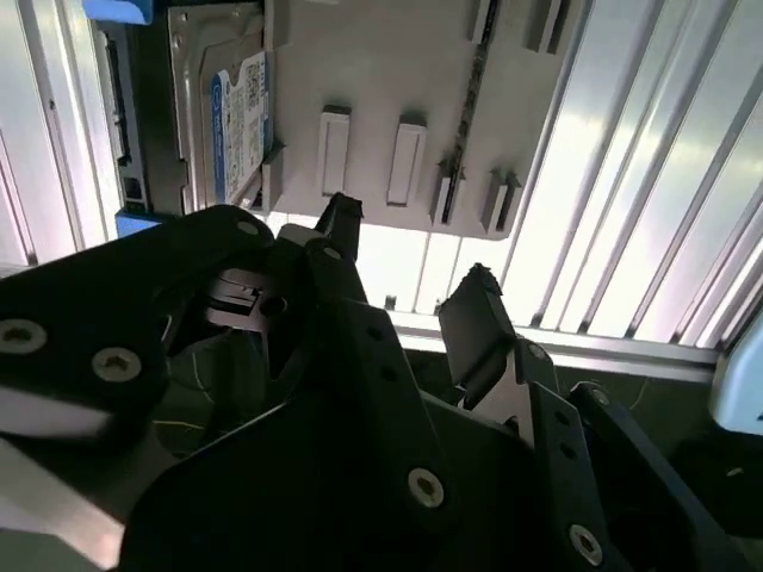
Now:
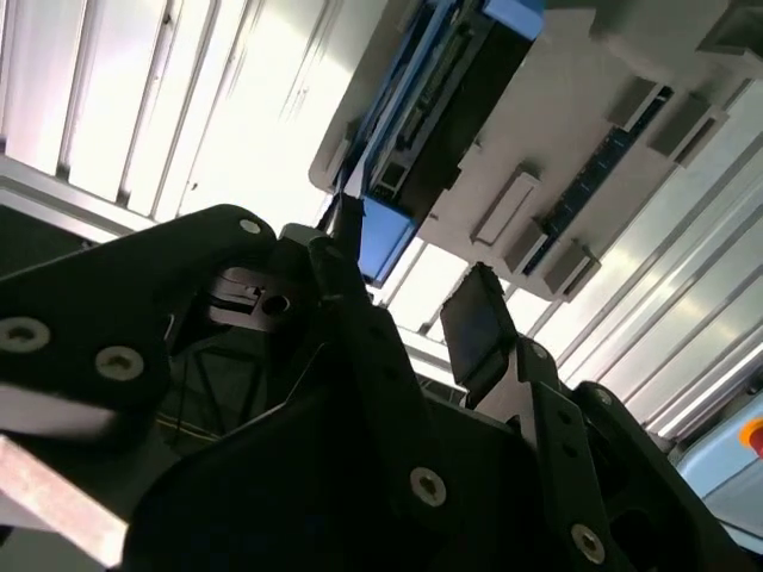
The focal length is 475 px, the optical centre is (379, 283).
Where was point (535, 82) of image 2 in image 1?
[375, 33]
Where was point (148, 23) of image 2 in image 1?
[38, 117]
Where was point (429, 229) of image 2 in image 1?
hidden
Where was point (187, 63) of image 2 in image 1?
[82, 138]
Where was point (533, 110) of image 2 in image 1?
[386, 60]
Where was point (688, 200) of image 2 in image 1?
[606, 86]
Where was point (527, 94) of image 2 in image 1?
[373, 47]
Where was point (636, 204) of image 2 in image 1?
[544, 112]
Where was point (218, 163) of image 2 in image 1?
hidden
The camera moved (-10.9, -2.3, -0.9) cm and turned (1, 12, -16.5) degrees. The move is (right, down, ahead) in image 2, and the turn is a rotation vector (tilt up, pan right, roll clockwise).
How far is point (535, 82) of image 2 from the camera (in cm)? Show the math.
Same point in image 1: (375, 33)
Lens distortion: small
Without the rotation = (375, 33) rotated by (-1, -12, 16.5) degrees = (347, 36)
Disparity in x = 347 - 535 = -188 px
Pixels from centre = 347 - 379 = -32 px
Depth = (focal length × move right - pixels from centre × move ahead) / disparity = (475 × (-10.9) - (-32) × (-0.9)) / (-188) = (-5177.5 - 28.8) / (-188) = -5206.3 / (-188) = 27.7 cm
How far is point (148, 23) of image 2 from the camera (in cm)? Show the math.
Same point in image 1: (38, 117)
Lens distortion: small
Without the rotation = (38, 117) rotated by (-1, -12, 16.5) degrees = (-59, -26)
Disparity in x = -59 - 148 = -207 px
Pixels from centre = -59 - 379 = -438 px
Depth = (focal length × move right - pixels from centre × move ahead) / disparity = (475 × (-10.9) - (-438) × (-0.9)) / (-207) = (-5177.5 - 394.2) / (-207) = -5571.7 / (-207) = 26.9 cm
